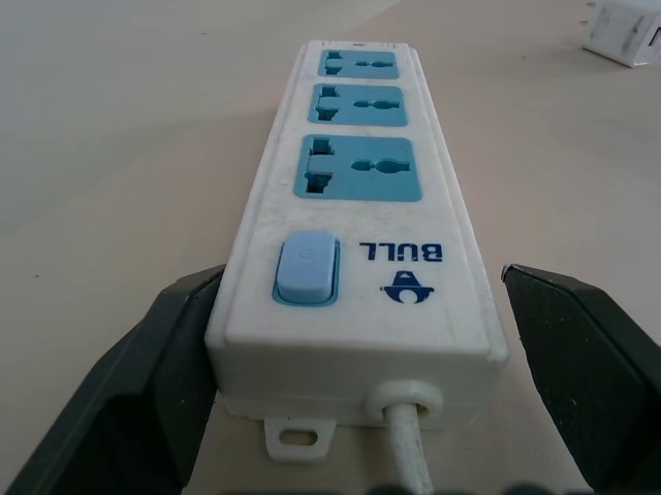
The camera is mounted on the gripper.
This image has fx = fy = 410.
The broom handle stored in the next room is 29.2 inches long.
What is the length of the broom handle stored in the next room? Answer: The broom handle is 29.2 inches long.
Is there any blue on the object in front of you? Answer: Yes, there is.
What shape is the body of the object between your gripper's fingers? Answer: A long rectangular block
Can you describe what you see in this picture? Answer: A white power strip with blue socket panels and a blue switch lies on a pale surface between two black gripper fingers, with part of a small white plug-like block at the upper right.
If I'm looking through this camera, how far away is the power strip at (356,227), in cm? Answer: 9.1 cm
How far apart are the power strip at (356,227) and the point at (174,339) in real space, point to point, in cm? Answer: 4.5 cm
